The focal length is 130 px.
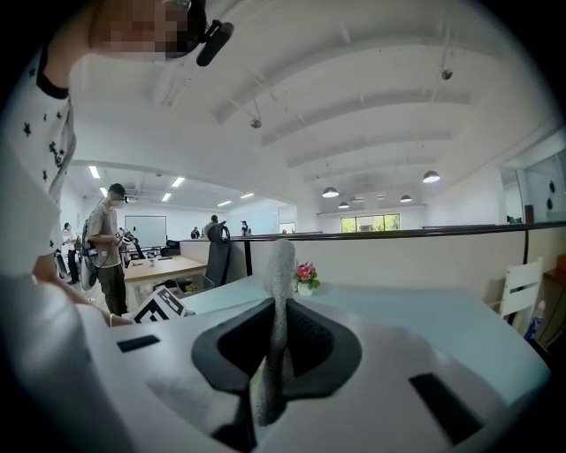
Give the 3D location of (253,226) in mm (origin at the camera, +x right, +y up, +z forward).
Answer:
(-1194, 194, 5235)

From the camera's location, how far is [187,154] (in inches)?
74.56

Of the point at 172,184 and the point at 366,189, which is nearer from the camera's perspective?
the point at 172,184

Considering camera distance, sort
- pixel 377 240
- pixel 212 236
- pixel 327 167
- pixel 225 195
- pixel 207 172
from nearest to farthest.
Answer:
pixel 377 240, pixel 212 236, pixel 207 172, pixel 327 167, pixel 225 195

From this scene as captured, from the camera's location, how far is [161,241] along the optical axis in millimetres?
2939

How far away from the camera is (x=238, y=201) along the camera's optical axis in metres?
5.39

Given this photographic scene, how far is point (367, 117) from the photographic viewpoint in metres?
2.29

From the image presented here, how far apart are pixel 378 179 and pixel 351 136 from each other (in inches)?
103.21

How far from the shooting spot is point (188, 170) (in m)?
1.96

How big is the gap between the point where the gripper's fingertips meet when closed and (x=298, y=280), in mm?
465

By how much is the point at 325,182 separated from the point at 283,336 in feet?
19.13

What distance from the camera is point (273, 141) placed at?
318.5 centimetres

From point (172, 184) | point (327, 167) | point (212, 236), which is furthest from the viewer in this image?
point (327, 167)

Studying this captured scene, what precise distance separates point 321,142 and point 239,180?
8.543ft

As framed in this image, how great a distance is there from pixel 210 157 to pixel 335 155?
3462 millimetres

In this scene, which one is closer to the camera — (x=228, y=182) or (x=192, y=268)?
(x=192, y=268)

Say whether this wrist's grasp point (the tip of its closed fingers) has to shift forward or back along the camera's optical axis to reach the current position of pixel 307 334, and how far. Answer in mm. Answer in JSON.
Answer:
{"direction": "back", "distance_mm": 33}

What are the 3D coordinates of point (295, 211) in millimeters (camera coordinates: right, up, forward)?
(469, 751, 4986)

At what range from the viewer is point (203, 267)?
1.20m

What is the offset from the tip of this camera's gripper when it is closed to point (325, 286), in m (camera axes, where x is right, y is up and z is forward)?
(0.214, -0.222, 0.516)

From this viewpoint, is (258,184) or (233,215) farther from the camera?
(233,215)

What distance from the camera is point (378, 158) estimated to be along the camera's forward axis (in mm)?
3581

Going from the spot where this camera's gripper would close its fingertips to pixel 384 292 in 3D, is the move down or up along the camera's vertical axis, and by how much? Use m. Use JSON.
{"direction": "down", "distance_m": 0.212}

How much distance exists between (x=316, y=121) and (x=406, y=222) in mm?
5251

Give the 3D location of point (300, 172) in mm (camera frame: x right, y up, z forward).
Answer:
(637, 2225, 4784)

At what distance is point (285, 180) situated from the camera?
14.067 feet

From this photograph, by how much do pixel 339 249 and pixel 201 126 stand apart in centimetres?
315.3
